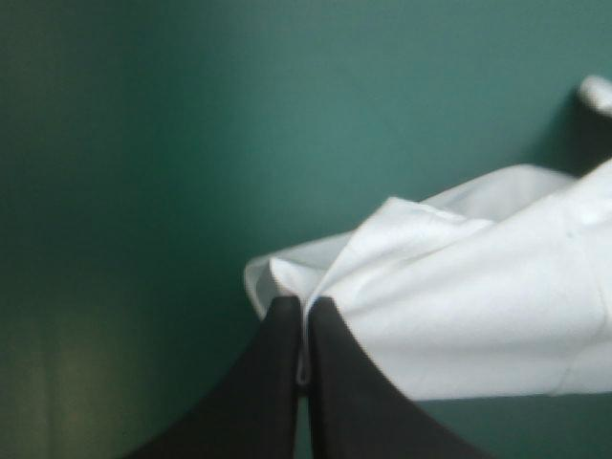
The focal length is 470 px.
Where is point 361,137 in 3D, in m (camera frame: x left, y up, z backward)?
(-0.036, 0.042, -0.285)

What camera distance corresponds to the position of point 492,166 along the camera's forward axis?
11.40 inches

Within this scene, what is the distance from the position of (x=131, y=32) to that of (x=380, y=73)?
0.149 meters

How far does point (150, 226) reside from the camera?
270 millimetres

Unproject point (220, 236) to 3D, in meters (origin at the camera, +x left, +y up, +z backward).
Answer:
(0.047, -0.018, -0.272)

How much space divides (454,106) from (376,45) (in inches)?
2.40

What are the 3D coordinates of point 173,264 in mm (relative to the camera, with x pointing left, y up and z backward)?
(73, -33, -269)

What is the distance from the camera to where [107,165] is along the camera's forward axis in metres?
0.271

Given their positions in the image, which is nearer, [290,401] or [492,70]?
[290,401]

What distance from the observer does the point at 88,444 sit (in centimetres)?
25.6

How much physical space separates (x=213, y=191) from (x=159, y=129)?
4.8 cm

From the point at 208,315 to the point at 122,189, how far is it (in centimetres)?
8.6

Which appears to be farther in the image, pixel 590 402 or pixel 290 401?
pixel 590 402

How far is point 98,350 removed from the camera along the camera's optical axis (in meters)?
0.262

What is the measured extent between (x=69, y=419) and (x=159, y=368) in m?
0.053

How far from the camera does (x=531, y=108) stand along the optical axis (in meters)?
0.295

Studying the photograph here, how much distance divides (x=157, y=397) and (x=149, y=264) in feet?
0.238

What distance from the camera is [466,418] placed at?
0.267m

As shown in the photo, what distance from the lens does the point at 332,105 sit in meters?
0.285

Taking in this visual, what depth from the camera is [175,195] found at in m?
0.273
